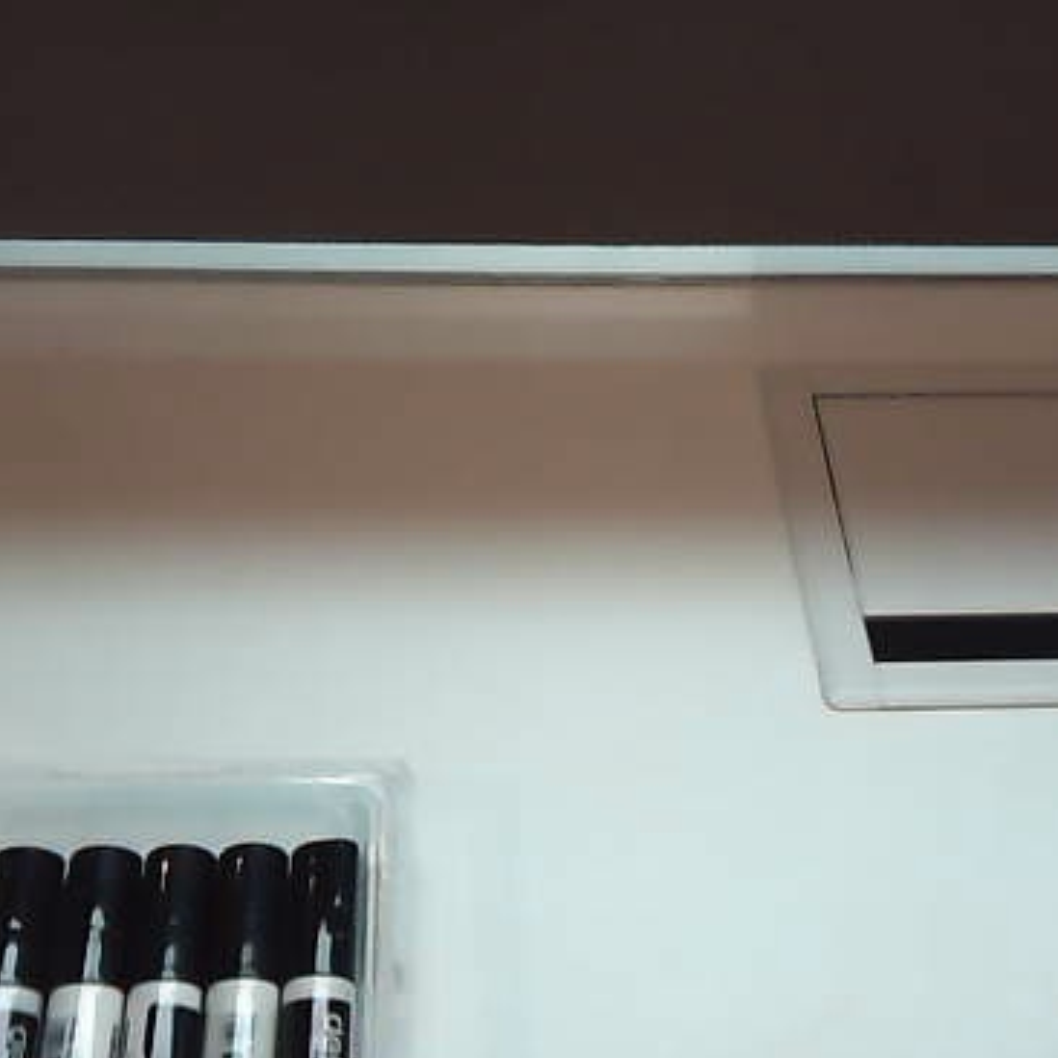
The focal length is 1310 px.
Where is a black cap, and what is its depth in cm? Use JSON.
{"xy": [24, 874], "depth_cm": 27.8}
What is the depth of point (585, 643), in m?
0.34
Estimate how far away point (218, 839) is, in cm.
29.6
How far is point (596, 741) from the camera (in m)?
0.32
